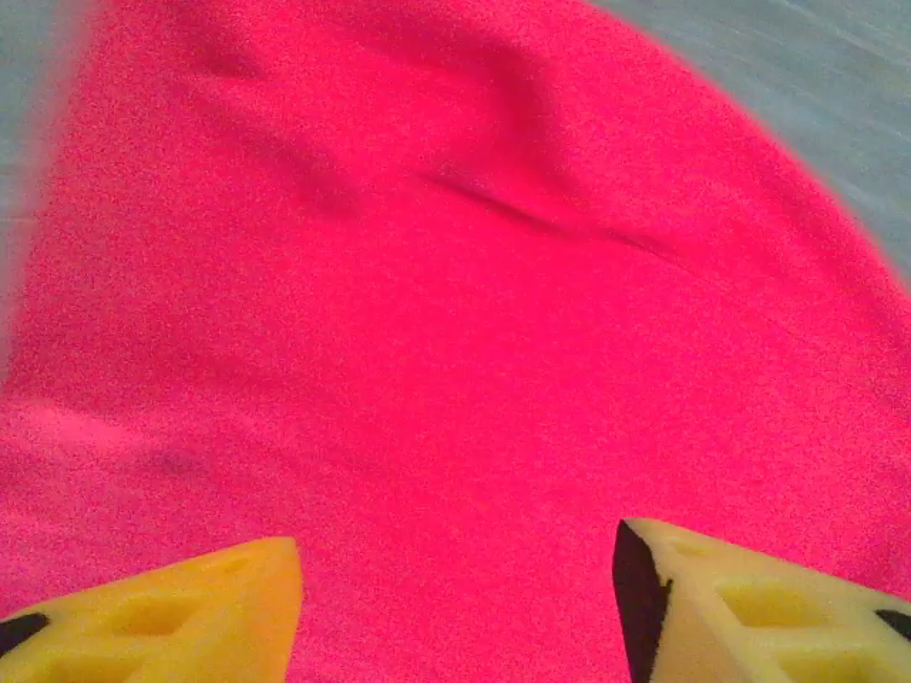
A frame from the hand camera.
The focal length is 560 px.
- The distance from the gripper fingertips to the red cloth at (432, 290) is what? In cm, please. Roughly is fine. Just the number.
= 12
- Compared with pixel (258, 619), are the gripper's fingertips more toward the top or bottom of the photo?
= top
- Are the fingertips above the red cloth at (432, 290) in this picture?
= no
